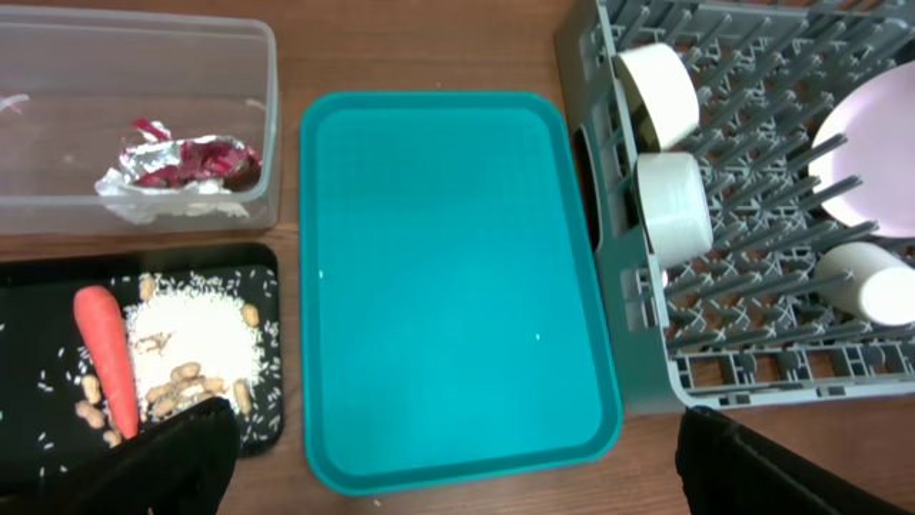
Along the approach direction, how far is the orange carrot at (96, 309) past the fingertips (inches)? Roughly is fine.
11 in.

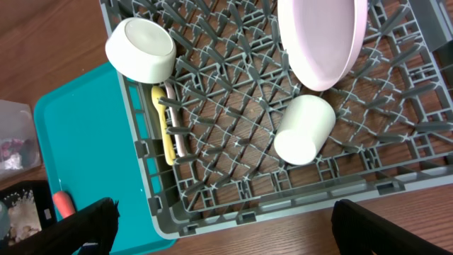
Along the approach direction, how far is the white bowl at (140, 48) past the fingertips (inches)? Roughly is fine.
12 in.

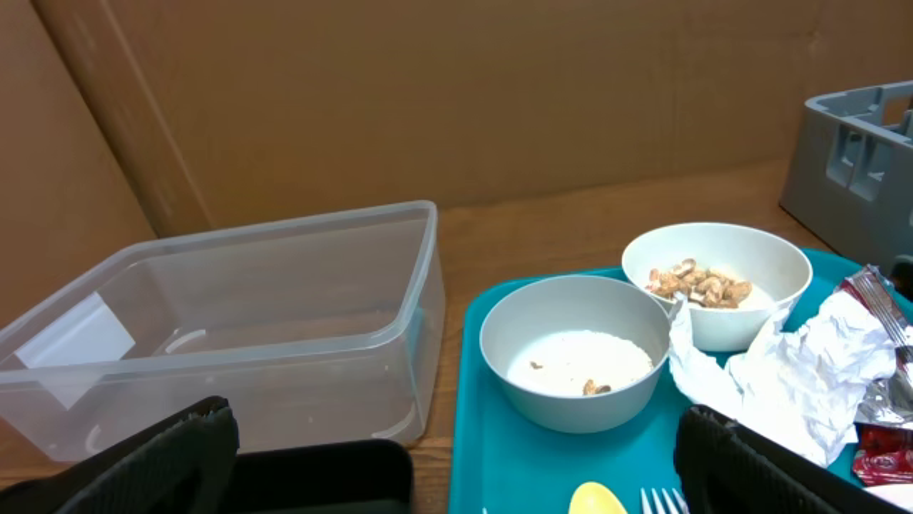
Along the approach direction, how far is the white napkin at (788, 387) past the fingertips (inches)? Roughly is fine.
5 in.

